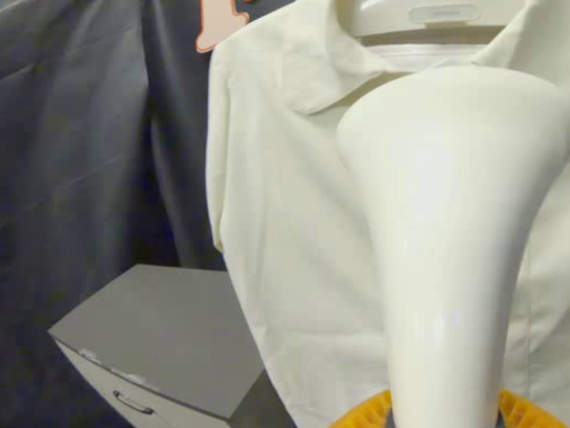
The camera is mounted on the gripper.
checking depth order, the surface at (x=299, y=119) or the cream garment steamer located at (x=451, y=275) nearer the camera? cream garment steamer located at (x=451, y=275)
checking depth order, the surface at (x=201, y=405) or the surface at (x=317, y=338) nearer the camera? surface at (x=317, y=338)
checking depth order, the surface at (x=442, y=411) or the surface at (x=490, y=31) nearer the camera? surface at (x=442, y=411)
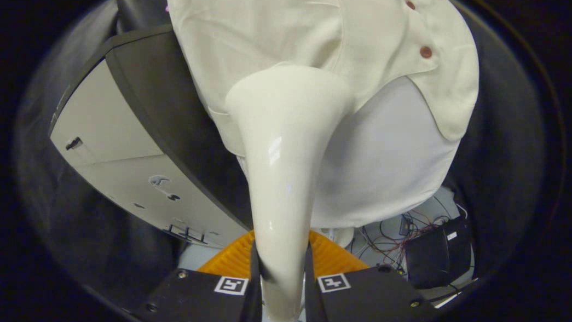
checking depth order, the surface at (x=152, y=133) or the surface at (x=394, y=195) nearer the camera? surface at (x=152, y=133)
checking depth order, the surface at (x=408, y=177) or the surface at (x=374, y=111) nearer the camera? surface at (x=374, y=111)
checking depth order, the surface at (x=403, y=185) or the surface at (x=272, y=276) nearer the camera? surface at (x=272, y=276)
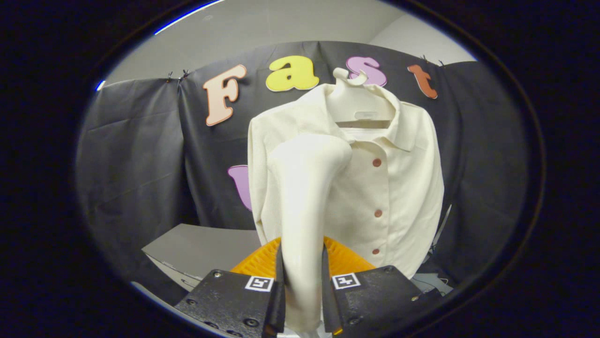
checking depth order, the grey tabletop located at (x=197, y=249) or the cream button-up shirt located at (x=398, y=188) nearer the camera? cream button-up shirt
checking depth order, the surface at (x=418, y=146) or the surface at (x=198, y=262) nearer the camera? surface at (x=418, y=146)
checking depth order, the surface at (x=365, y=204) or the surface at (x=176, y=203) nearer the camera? surface at (x=365, y=204)
